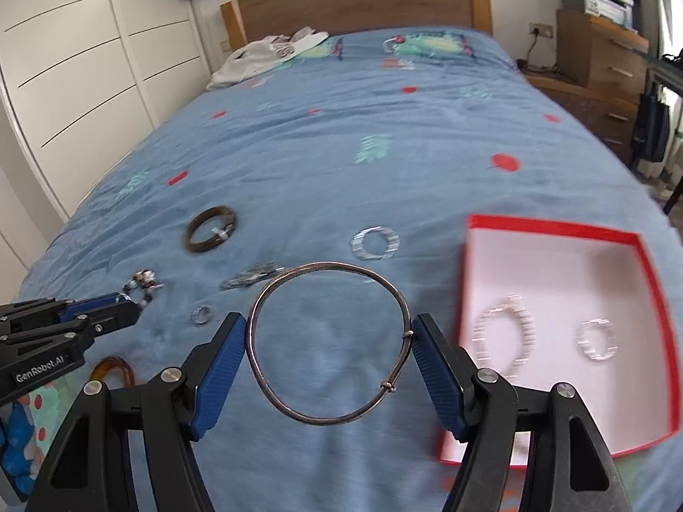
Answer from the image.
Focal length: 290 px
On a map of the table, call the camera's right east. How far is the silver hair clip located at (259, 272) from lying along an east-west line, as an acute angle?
21 deg

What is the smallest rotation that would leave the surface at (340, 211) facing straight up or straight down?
0 deg

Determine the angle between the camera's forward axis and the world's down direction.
43 deg

